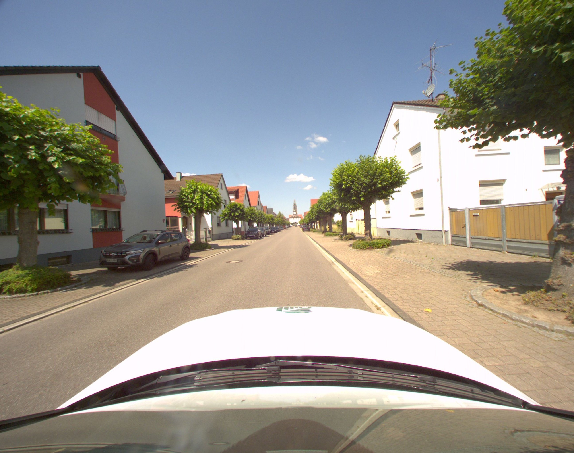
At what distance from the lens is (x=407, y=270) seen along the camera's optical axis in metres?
6.27

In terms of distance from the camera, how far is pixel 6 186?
222 inches

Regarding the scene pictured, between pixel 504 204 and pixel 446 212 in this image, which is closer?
pixel 504 204

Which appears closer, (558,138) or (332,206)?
(558,138)

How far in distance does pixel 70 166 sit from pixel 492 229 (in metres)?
14.2

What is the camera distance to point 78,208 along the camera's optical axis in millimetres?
10591

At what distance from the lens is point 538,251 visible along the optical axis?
6.62 m

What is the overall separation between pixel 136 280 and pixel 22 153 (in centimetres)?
425

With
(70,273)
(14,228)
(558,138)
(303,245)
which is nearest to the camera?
(558,138)

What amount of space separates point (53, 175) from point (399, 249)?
41.8 ft

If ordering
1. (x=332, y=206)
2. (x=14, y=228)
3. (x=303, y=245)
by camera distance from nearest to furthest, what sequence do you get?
1. (x=14, y=228)
2. (x=303, y=245)
3. (x=332, y=206)

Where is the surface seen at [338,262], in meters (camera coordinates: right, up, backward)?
(1.89, -1.45, -8.61)

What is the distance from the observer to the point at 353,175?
11.5 m

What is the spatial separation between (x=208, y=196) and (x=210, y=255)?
486 cm

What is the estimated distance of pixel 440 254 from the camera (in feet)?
27.0

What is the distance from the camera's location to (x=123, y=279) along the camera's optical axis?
696cm

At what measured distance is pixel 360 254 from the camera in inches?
392

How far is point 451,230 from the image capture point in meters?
10.3

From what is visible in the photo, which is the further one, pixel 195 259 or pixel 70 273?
pixel 195 259

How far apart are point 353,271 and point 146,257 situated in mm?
7805

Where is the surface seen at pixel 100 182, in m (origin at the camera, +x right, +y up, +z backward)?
(-6.45, 1.44, -7.27)

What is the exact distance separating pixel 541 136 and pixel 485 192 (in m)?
9.22

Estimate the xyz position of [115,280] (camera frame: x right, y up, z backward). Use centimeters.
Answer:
(-556, -173, -681)
